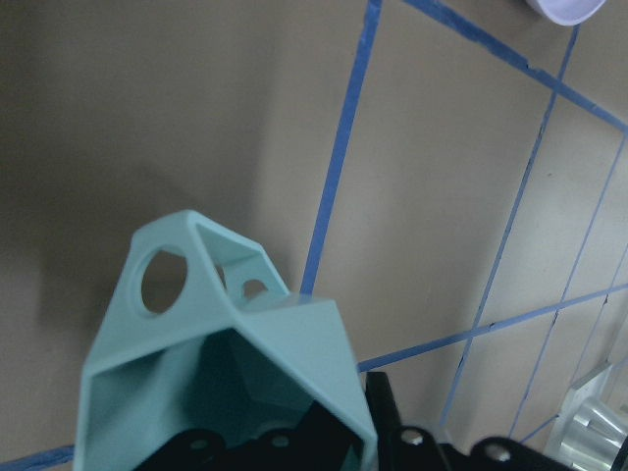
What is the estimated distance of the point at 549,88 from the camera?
384 mm

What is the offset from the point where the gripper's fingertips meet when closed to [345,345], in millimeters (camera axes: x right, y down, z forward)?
(-1, -15, 18)

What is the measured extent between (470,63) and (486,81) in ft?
0.088

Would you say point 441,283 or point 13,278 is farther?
point 441,283

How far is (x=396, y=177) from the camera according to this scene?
11.29 inches

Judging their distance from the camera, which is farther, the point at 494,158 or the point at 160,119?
the point at 494,158

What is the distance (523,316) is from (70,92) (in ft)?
1.718

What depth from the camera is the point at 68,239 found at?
16.9 cm

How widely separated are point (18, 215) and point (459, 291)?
0.341m

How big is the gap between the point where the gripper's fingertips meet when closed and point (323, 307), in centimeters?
4.2

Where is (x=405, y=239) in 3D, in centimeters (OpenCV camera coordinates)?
(6.2, 0.2, 31.8)

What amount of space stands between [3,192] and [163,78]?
0.222ft

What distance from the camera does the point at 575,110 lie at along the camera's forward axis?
0.437 metres

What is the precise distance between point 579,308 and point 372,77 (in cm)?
62.3

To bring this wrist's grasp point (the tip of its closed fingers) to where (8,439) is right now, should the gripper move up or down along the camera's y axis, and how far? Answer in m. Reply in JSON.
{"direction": "down", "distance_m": 0.023}

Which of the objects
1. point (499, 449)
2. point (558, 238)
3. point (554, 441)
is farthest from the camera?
point (554, 441)

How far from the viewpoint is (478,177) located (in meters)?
0.355

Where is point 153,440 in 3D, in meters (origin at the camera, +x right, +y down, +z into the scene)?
(-0.053, 0.065, 0.146)

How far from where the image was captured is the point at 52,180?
0.520ft

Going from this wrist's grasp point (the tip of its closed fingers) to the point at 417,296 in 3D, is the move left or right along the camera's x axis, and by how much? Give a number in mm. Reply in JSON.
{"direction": "right", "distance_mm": 66}

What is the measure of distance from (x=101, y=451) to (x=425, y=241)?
25.9 centimetres

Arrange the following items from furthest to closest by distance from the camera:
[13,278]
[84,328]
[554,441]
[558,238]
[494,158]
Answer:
[554,441] > [558,238] > [494,158] > [84,328] > [13,278]

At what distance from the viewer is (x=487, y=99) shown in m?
0.326

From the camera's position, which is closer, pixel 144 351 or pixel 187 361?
pixel 144 351

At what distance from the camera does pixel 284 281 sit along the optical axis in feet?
0.827

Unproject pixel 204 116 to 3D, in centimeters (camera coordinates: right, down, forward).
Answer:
(-4.6, -5.0, 18.8)

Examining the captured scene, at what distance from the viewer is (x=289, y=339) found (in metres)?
0.146
